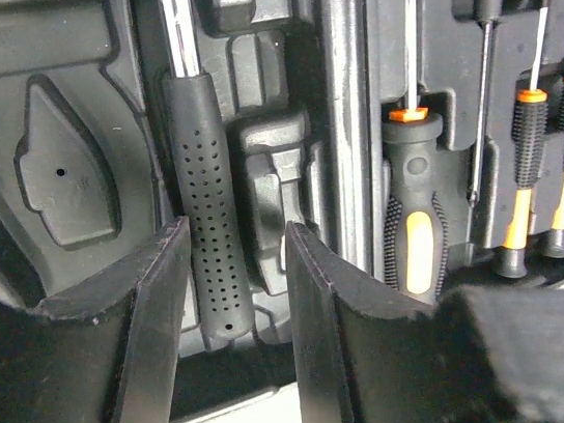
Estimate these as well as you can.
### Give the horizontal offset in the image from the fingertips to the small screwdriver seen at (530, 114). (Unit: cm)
For the small screwdriver seen at (530, 114): 12.9 centimeters to the right.

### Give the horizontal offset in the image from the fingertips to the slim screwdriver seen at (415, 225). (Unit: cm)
For the slim screwdriver seen at (415, 225): 7.4 centimeters to the right.

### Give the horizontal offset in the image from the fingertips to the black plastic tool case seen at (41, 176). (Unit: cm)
For the black plastic tool case seen at (41, 176): 6.2 centimeters to the left.

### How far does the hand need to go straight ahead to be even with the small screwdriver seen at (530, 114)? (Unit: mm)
54 millimeters along the approach axis.

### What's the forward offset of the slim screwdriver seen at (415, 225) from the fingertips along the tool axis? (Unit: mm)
11 millimeters in the pointing direction.

